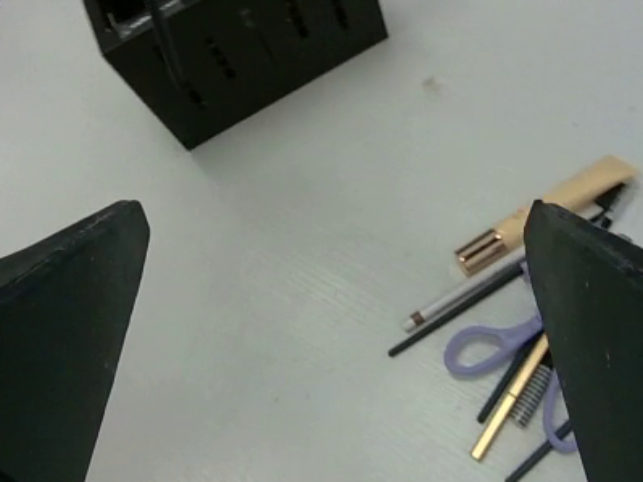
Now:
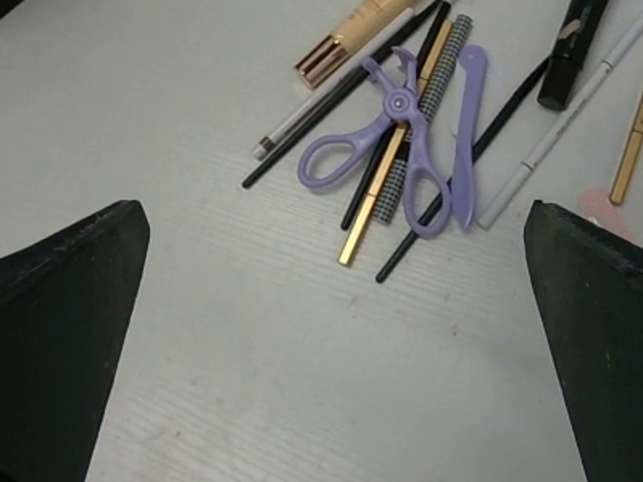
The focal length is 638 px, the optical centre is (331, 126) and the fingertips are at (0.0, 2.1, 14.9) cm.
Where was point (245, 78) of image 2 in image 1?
[406, 250]
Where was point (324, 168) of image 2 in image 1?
[470, 356]
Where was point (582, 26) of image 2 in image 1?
out of view
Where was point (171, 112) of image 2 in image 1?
[332, 266]
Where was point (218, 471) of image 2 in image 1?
out of view
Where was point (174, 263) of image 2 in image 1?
[312, 414]
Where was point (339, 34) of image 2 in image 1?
[501, 230]
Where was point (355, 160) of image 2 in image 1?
[501, 356]
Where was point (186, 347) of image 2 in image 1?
out of view
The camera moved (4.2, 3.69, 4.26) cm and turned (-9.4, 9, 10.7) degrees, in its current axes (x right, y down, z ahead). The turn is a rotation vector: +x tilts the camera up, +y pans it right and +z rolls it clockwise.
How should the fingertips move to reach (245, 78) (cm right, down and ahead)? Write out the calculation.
In image 1: (406, 250)
Lens distortion: small
Without the rotation = (406, 250) rotated by (9.4, -9, -10.7) degrees = (317, 137)
Parallax in x = 317 - 245 = 72 px
Pixels from centre = 317 - 331 = -14 px
Depth = (focal length * move right - pixels from centre * move ahead) / parallax = (638 * 4.2 - (-14) * 4.26) / 72 = (2679.6 - (-59.64)) / 72 = 2739.24 / 72 = 38.0 cm
Right of the camera = (x - centre x) * depth / focal length = (245 - 331) * 38.0 / 638 = -5.1 cm
Down from the camera = (y - centre y) * depth / focal length = (78 - 126) * 38.0 / 638 = -2.9 cm
From the fingertips = (right, down, depth) - fingertips = (-5.1, -2.9, 38.0) - (0.0, 2.1, 14.9) = (-5.1, -5.0, 23.1) cm
Would the fingertips close on that exact spot? no
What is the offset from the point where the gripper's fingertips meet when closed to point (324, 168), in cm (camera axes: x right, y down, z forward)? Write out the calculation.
In image 1: (470, 356)
Lens distortion: small
Without the rotation = (470, 356) rotated by (9.4, -9, -10.7) degrees = (393, 221)
Parallax in x = 393 - 324 = 69 px
Pixels from centre = 393 - 331 = 62 px
Depth = (focal length * move right - pixels from centre * move ahead) / parallax = (638 * 4.2 - 62 * 4.26) / 69 = (2679.6 - 264.12) / 69 = 2415.48 / 69 = 35.0 cm
Right of the camera = (x - centre x) * depth / focal length = (324 - 331) * 35.0 / 638 = -0.4 cm
Down from the camera = (y - centre y) * depth / focal length = (168 - 126) * 35.0 / 638 = 2.3 cm
From the fingertips = (right, down, depth) - fingertips = (-0.4, 2.3, 35.0) - (0.0, 2.1, 14.9) = (-0.4, 0.2, 20.1) cm
Would the fingertips close on that exact spot? no
